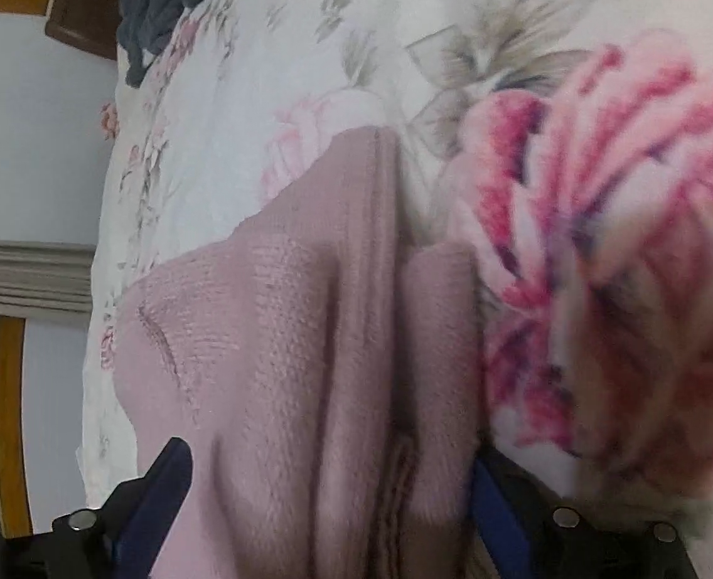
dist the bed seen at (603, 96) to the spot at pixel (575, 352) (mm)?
55 mm
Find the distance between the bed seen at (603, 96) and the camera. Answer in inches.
2.5 in
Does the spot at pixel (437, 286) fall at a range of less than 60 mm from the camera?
no
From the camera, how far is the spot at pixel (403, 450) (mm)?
87 mm
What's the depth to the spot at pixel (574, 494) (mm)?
67 mm
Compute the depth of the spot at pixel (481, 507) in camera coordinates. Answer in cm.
7.6 cm
